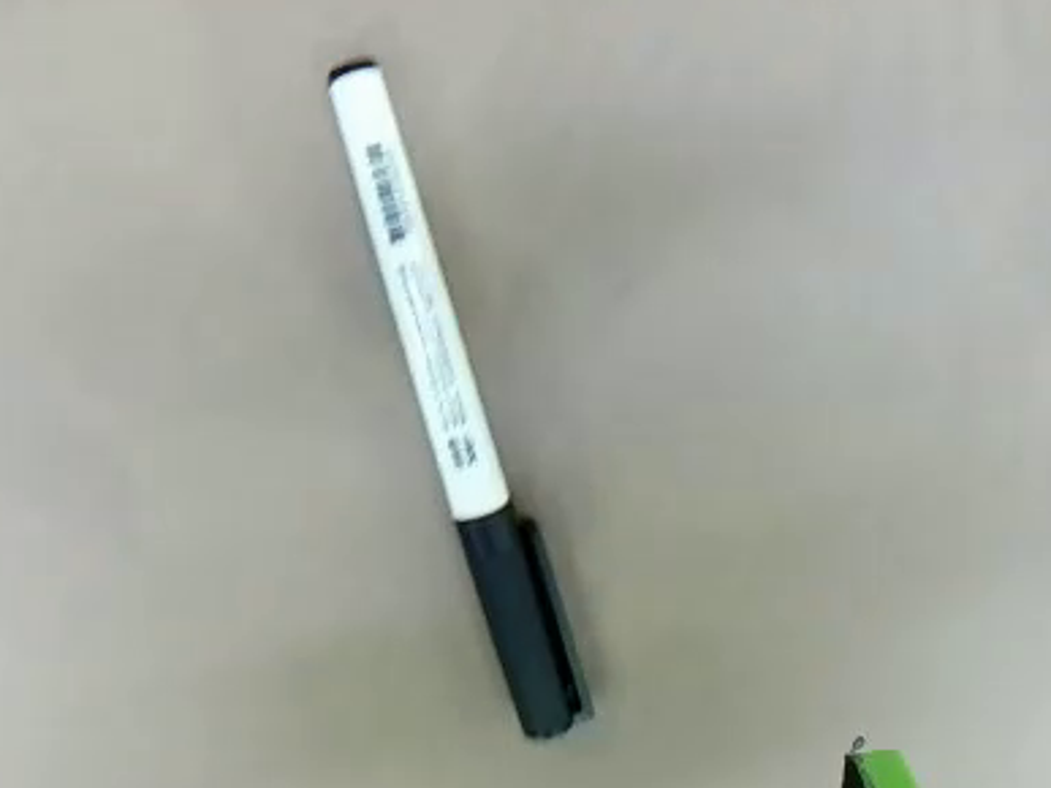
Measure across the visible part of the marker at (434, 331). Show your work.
Actual size ≈ 13.8 cm
Edges: (348, 63), (562, 728)
Apparent size = √((562 − 348)² + (728 − 63)²) = 699 px
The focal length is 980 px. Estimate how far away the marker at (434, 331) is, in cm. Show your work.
Distance = focal length × actual size / apparent size = 980 × 13.8 / 699 = 19.3 cm
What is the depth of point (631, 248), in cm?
18.1
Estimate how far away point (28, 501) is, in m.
0.206
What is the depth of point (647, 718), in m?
0.208
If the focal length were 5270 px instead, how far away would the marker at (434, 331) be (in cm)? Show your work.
Distance = focal length × actual size / apparent size = 5270 × 13.8 / 699 = 104.0 cm
